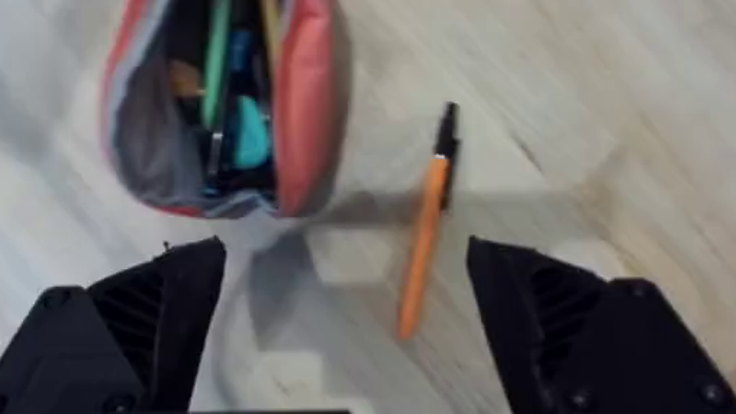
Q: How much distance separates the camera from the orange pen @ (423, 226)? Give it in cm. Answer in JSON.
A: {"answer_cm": 32}
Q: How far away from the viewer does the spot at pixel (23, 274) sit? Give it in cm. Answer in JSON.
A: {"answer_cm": 34}
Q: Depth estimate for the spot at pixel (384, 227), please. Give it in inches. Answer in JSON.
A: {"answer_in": 13}
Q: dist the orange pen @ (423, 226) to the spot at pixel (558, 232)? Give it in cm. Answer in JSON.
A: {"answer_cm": 8}
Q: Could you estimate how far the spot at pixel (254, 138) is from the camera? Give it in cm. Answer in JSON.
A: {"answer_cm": 29}
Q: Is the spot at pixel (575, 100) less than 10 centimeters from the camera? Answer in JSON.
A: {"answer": false}
